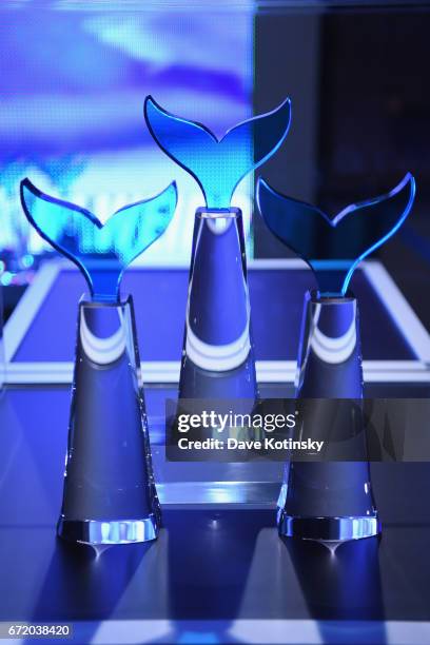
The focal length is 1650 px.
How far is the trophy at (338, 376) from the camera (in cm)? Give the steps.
Opposite edges: (338, 212), (354, 541)
Actual size: about 26.1 cm
Apparent size = sqrt((354 - 338)^2 + (541 - 212)^2) = 329 px
Distance = focal length * actual size / apparent size = 1650 * 26.1 / 329 = 130.9 cm
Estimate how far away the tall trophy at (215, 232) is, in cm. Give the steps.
Opposite edges: (201, 124), (194, 400)
Actual size: about 22.2 cm
Apparent size = sqrt((201 - 194)^2 + (400 - 124)^2) = 276 px
Distance = focal length * actual size / apparent size = 1650 * 22.2 / 276 = 132.7 cm
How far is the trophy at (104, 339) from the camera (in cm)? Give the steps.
Opposite edges: (94, 215), (83, 544)
Actual size: about 26.0 cm
Apparent size = sqrt((94 - 83)^2 + (544 - 215)^2) = 329 px
Distance = focal length * actual size / apparent size = 1650 * 26.0 / 329 = 130.4 cm
